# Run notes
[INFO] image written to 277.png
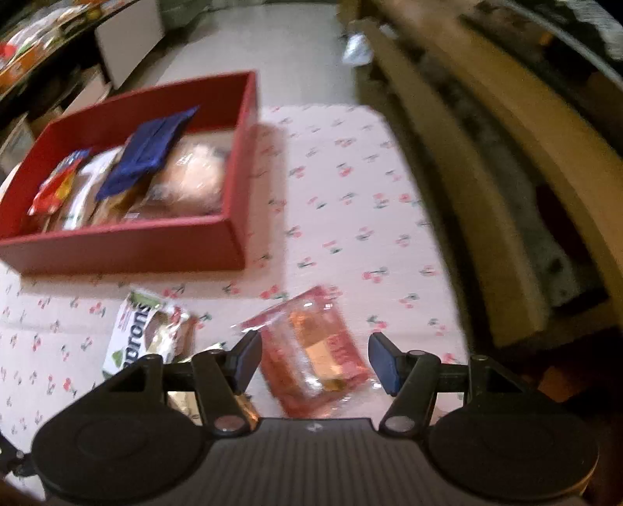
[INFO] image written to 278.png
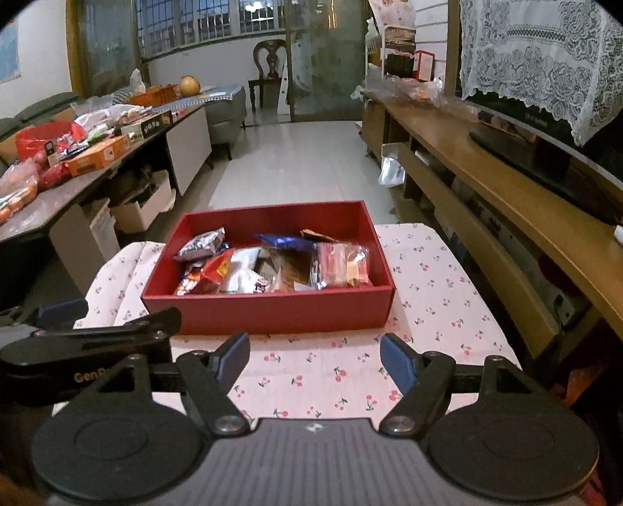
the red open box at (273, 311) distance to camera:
0.308 m.
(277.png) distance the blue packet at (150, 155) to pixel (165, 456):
0.210 m.
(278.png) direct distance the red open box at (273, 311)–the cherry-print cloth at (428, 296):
0.215 m.
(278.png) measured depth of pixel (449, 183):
0.573 m.
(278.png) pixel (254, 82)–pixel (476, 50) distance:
3.151 m.
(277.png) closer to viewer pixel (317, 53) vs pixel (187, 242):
Pixel (187, 242).
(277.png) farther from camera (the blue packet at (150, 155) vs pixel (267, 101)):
Pixel (267, 101).
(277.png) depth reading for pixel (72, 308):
0.194 m.
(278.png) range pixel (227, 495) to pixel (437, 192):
0.661 m.
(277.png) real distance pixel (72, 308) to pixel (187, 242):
0.149 m.
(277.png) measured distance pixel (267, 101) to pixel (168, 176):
0.761 m.
